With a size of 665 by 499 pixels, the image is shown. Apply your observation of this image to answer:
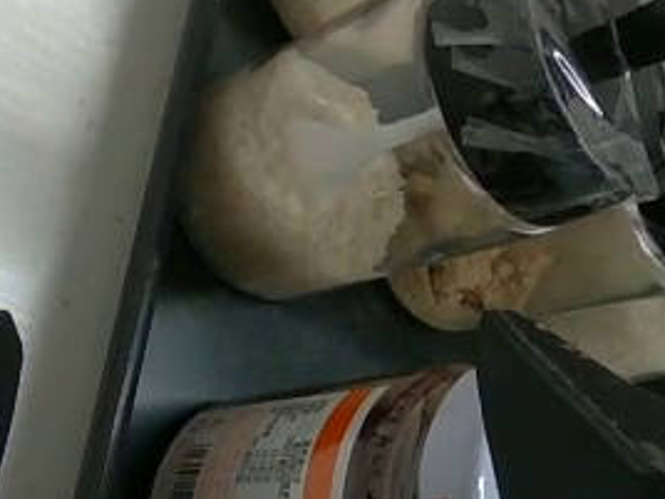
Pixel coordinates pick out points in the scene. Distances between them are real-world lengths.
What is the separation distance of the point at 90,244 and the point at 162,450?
5.1 cm

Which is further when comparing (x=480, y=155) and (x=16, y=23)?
(x=16, y=23)

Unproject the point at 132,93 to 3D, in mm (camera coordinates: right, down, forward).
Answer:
(-51, -40, 242)

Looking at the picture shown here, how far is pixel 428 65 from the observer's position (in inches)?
7.36

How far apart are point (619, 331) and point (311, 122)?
151 millimetres

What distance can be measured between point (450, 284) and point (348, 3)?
0.086 meters

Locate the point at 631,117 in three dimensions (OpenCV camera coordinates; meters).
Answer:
(0.057, -0.025, 0.189)

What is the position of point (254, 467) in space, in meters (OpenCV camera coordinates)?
(-0.016, 0.043, 0.191)

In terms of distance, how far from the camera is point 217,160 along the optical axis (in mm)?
230

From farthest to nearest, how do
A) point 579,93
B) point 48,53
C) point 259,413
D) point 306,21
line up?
1. point 306,21
2. point 48,53
3. point 259,413
4. point 579,93

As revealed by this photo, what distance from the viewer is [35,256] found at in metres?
0.213

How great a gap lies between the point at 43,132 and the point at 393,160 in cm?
8.3

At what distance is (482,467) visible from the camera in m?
0.157

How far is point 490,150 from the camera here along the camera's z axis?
0.602 feet

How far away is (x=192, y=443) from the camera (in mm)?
213

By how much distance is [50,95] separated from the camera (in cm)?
22.5

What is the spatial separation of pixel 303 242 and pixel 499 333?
95 millimetres

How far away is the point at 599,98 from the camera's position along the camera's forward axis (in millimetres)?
182

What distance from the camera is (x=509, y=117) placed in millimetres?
179

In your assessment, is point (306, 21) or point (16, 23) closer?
point (16, 23)

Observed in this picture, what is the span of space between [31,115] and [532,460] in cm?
14.7

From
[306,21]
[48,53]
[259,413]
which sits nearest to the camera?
[259,413]

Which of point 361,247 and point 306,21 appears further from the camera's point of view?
point 306,21
